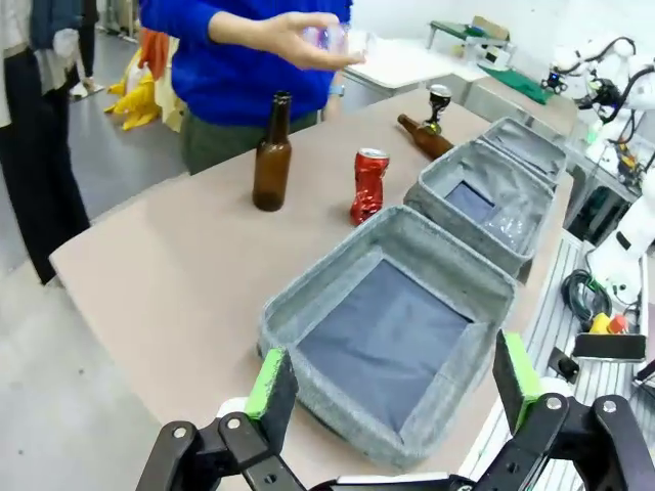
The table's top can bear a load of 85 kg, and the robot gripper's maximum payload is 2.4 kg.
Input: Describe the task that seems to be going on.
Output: Bottles, cans and other empty containers seem to be getting sorted into fabric bins.
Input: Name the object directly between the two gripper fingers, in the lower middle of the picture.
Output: An empty grey fabric bin.
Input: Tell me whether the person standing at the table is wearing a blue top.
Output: Yes, the person at the table is wearing a bright blue top.
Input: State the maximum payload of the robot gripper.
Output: The robot gripper's maximum payload is 2.4 kg.
Input: Could you estimate how far the red can located at [368, 185] is from the camera in inches? Roughly is fine. Answer in a sentence.
Output: The distance from the camera to the red can located at [368, 185] is 22 inches.
